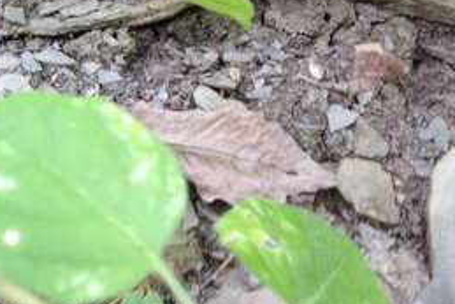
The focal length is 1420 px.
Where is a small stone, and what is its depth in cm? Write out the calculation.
Pixel: (368, 190)
Edges: (341, 160), (397, 222)
Apparent span = √((397 - 341)² + (222 - 160)²) = 84 px
True span ≈ 2.7 cm
Distance from the camera = focal length · true span / apparent span = 1420 · 2.7 / 84 = 45.6 cm
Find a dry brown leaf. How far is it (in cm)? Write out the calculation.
Pixel: (236, 153)
Edges: (134, 113), (331, 187)
Apparent span = √((331 - 134)² + (187 - 113)²) = 210 px
True span ≈ 6.9 cm
Distance from the camera = focal length · true span / apparent span = 1420 · 6.9 / 210 = 46.7 cm
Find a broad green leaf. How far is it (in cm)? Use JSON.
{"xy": [65, 194], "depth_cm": 29.2}
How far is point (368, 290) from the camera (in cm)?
34.4
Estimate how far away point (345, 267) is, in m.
0.345
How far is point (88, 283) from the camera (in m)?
0.281
